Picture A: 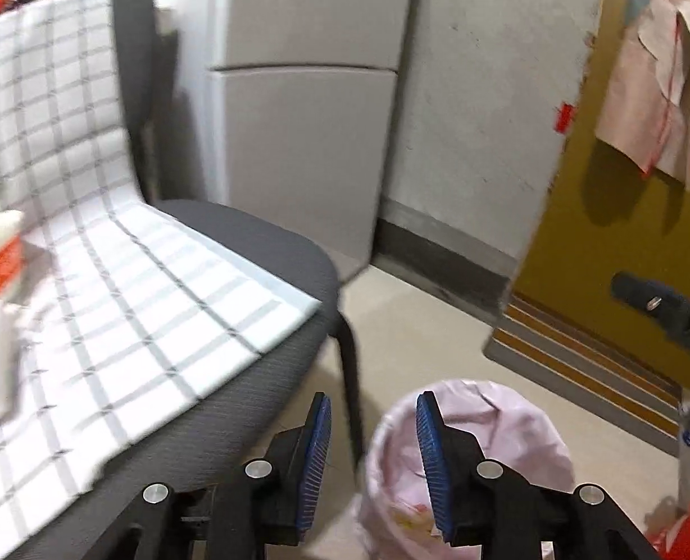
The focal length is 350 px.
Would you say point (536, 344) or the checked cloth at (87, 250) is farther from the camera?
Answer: Between point (536, 344) and the checked cloth at (87, 250), the one lying at greater depth is point (536, 344).
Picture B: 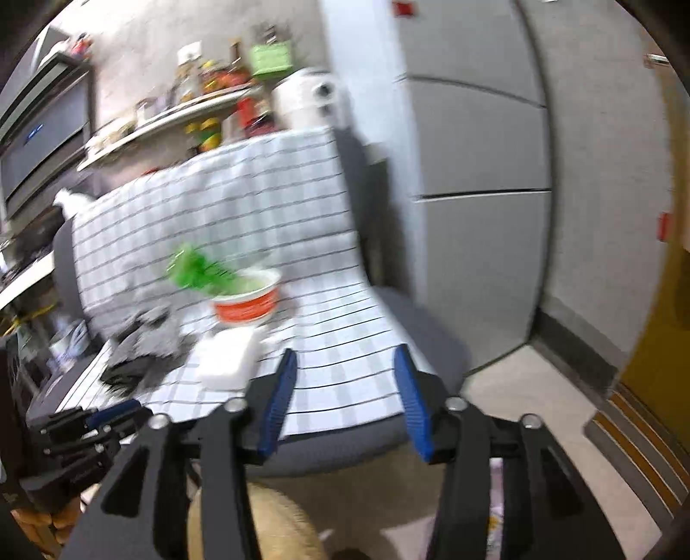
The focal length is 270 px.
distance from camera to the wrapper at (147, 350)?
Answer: The distance from the camera to the wrapper at (147, 350) is 31.4 centimetres.
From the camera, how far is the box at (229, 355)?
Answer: From where the picture was taken, the box at (229, 355) is about 31.4 centimetres away.
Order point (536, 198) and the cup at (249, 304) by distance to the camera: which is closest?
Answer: In the comparison between point (536, 198) and the cup at (249, 304), the closer to the camera is the cup at (249, 304).
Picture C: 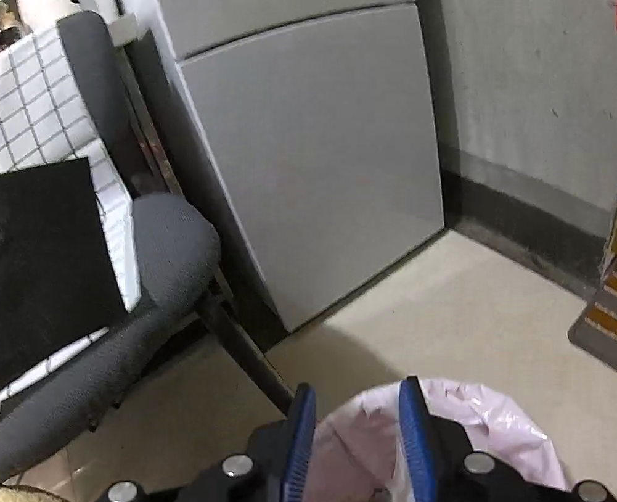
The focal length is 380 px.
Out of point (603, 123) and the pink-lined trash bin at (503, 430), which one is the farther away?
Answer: When point (603, 123) and the pink-lined trash bin at (503, 430) are compared by camera distance, the farther is point (603, 123).
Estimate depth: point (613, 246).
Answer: From where the picture was taken, point (613, 246) is about 61.1 centimetres away.
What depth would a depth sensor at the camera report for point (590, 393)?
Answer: The camera depth at point (590, 393) is 51.0 centimetres.
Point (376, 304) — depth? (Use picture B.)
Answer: Point (376, 304) has a depth from the camera of 45.8 centimetres.
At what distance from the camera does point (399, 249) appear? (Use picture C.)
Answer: Along the camera's viewing axis, point (399, 249) is 91.4 centimetres out.
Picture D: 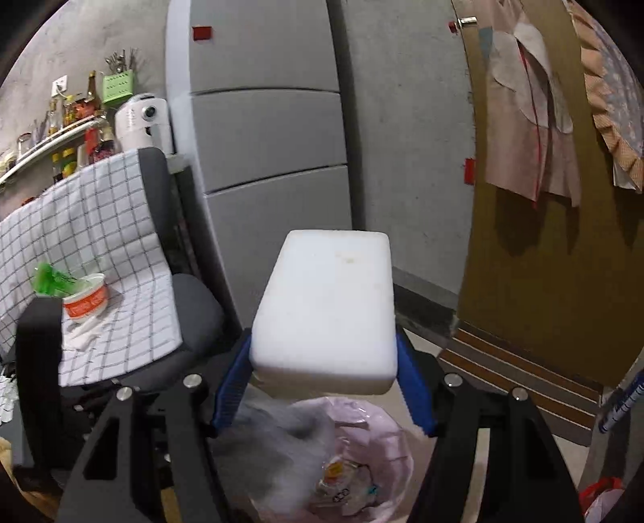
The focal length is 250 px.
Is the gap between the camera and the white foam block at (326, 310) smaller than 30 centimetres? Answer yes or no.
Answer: yes
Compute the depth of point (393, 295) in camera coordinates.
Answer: The distance from the camera to point (393, 295) is 12.4 centimetres.
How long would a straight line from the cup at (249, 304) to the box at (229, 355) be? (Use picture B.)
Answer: distance from the cup at (249, 304) to the box at (229, 355) is roughly 12.1 centimetres
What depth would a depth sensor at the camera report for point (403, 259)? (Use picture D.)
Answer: The camera depth at point (403, 259) is 90.8 centimetres.
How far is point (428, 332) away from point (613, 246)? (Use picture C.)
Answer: The direct distance between point (428, 332) and point (613, 246) works out to 45.5 centimetres.
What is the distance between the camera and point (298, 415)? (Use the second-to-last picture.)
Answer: Relative to the camera, point (298, 415) sits at a depth of 9.5 centimetres.
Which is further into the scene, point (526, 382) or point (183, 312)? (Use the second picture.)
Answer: Comparing point (526, 382) with point (183, 312), the object at greater depth is point (526, 382).
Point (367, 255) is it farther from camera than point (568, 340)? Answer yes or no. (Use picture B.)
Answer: no
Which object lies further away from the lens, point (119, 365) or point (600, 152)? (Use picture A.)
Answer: Given point (119, 365) and point (600, 152), the farther one from the lens is point (600, 152).
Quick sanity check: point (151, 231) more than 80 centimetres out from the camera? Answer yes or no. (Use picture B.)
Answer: no
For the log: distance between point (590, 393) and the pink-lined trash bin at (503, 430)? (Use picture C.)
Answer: A string stretched from point (590, 393) to the pink-lined trash bin at (503, 430) would measure 40.3 centimetres.
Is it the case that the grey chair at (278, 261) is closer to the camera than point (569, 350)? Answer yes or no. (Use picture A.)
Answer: yes
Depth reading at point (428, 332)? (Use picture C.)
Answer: The depth of point (428, 332) is 74.7 centimetres.
